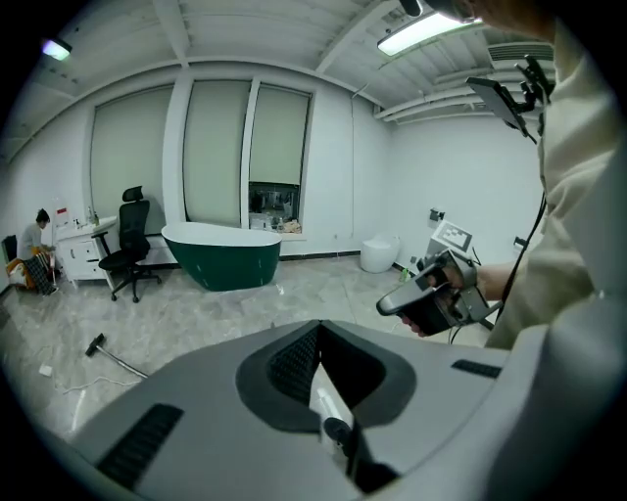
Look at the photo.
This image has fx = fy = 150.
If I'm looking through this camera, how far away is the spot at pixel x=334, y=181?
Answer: about 2.12m
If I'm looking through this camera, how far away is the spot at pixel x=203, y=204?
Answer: about 1.68m
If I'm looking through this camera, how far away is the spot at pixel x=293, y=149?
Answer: about 1.88m
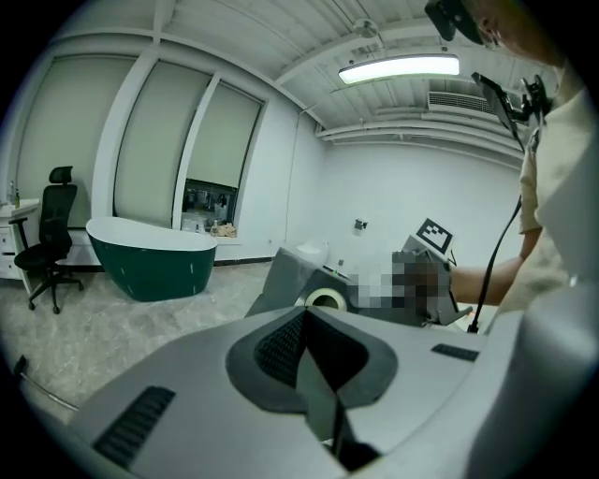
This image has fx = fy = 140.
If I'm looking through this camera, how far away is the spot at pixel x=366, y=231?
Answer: about 2.19m
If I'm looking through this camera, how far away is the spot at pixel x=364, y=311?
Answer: about 0.17m
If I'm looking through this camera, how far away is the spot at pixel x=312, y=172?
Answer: about 2.57m
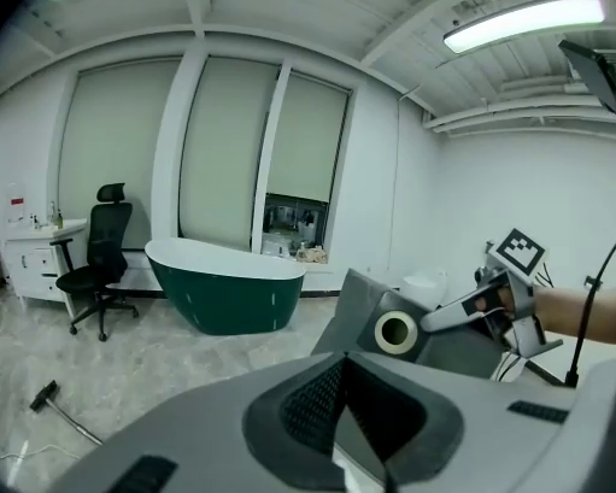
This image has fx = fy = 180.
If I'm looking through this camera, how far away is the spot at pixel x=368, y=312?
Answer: about 0.26m
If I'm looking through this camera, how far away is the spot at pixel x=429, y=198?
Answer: about 2.29m
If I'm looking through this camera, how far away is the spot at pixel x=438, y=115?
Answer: about 1.86m
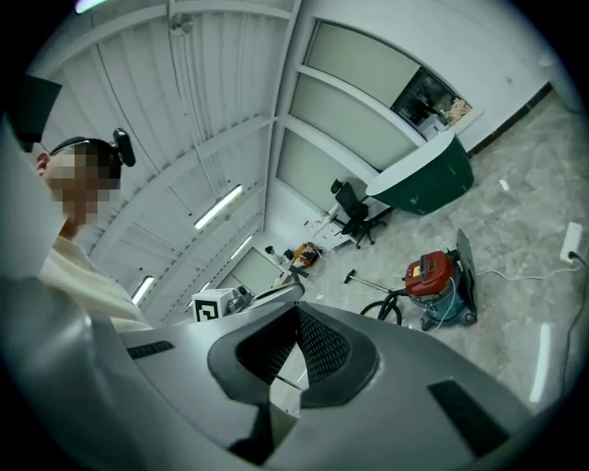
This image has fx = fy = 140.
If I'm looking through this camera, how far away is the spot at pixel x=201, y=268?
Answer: about 4.08m
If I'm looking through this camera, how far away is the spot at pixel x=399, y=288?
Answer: about 1.07m
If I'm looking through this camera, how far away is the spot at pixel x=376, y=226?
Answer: about 2.35m
